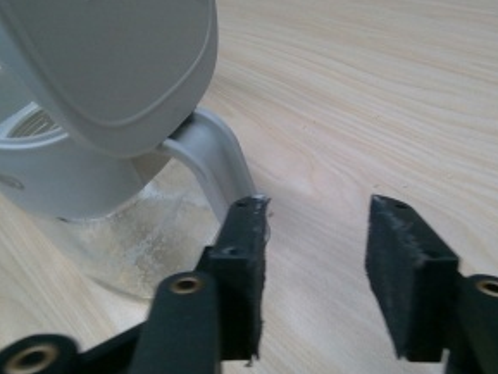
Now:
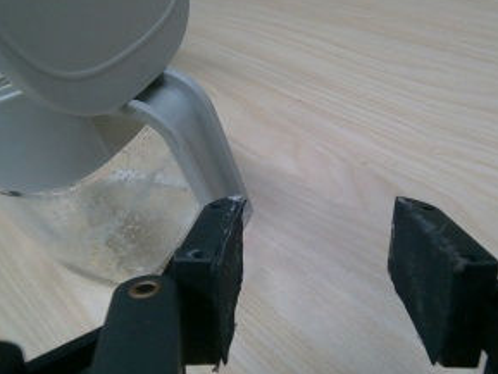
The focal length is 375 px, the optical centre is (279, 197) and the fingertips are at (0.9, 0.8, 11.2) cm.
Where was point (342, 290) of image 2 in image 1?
[354, 310]
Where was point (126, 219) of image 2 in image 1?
[154, 241]
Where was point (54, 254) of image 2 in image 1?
[85, 270]
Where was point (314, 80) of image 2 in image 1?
[329, 101]
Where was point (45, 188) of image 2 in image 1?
[84, 215]
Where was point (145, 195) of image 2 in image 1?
[172, 219]
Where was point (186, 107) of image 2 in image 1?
[213, 142]
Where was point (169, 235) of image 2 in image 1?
[192, 254]
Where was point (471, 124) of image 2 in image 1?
[480, 148]
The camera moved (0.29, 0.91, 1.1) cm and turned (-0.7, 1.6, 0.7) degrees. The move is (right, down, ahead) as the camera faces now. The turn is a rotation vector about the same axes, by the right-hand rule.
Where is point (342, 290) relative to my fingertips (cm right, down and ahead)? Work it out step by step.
In image 1: (354, 310)
Lens distortion: small
Corrected for the turn = (354, 310) rotated by (0.7, -1.6, -0.7) degrees = (344, 304)
Shift in y = 304 − 290 = 14 px
Pixels from centre = 304 − 197 = 107 px
Depth = (focal length × move down − pixels from centre × move ahead) ÷ shift = (375 × 0.91 − 107 × 1.1) ÷ 14 = (341.25 − 117.7) ÷ 14 = 223.55 ÷ 14 = 16.0 cm
Right of the camera = (x − centre x) × depth ÷ focal length = (342 − 279) × 16.0 ÷ 375 = 2.7 cm
Down from the camera = (y − centre y) × depth ÷ focal length = (290 − 197) × 16.0 ÷ 375 = 4.0 cm
From the fingertips = (right, down, depth) − fingertips = (2.7, 4.0, 16.0) − (0.9, 0.8, 11.2) = (1.8, 3.2, 4.8) cm
Between the fingers? no
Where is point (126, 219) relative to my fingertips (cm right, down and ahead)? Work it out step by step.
In image 1: (154, 241)
Lens distortion: small
Corrected for the turn = (154, 241) rotated by (0.7, -1.6, -0.7) degrees = (143, 238)
Shift in y = 238 − 219 = 19 px
Pixels from centre = 238 − 197 = 41 px
Depth = (focal length × move down − pixels from centre × move ahead) ÷ shift = (375 × 0.91 − 41 × 1.1) ÷ 19 = (341.25 − 45.1) ÷ 19 = 296.15 ÷ 19 = 15.6 cm
Right of the camera = (x − centre x) × depth ÷ focal length = (126 − 279) × 15.6 ÷ 375 = -6.4 cm
Down from the camera = (y − centre y) × depth ÷ focal length = (219 − 197) × 15.6 ÷ 375 = 0.9 cm
From the fingertips = (right, down, depth) − fingertips = (-6.4, 0.9, 15.6) − (0.9, 0.8, 11.2) = (-7.3, 0.1, 4.4) cm
Between the fingers? no
